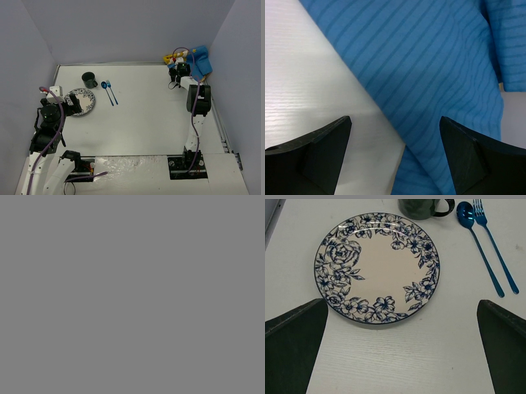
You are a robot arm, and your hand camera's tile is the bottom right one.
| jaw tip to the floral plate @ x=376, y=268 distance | 31.3 centimetres |
